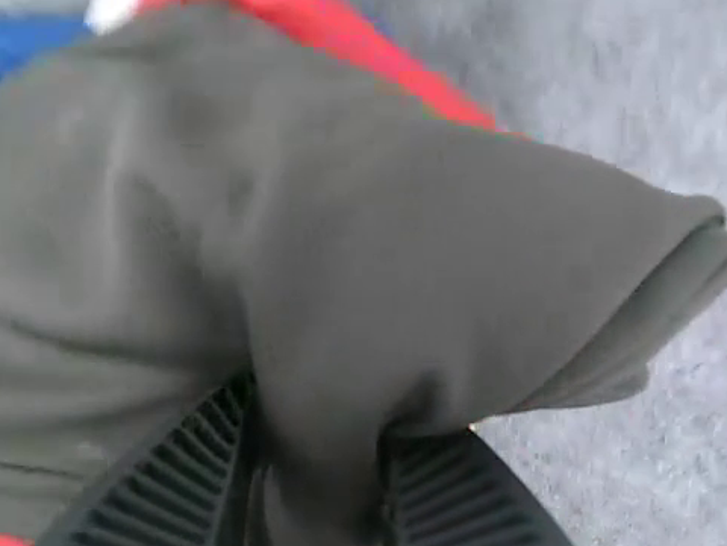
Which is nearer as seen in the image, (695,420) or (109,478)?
(109,478)

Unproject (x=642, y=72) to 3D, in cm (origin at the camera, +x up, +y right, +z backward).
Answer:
(7.6, 10.6, -25.9)

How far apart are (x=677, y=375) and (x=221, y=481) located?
20.5 cm

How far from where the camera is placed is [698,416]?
25.2cm

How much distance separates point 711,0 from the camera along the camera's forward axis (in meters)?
0.26

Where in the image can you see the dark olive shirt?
(243, 205)

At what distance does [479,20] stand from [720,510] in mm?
201

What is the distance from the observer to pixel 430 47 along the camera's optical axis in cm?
25.2

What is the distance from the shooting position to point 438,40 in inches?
9.96

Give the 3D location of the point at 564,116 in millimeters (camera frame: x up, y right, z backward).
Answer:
(59, 75, -255)

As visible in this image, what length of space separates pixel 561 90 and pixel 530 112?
0.58 inches

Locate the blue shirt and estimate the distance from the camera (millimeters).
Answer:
(9,46), 225 millimeters

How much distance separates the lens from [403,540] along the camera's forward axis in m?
0.09

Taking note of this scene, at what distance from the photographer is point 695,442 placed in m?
0.25

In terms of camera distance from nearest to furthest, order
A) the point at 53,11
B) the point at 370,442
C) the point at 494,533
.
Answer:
1. the point at 494,533
2. the point at 370,442
3. the point at 53,11

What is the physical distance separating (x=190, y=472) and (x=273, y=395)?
1.08 inches

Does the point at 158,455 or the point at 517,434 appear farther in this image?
the point at 517,434

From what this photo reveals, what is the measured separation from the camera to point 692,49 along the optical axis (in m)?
0.26

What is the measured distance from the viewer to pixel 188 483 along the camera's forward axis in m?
0.10
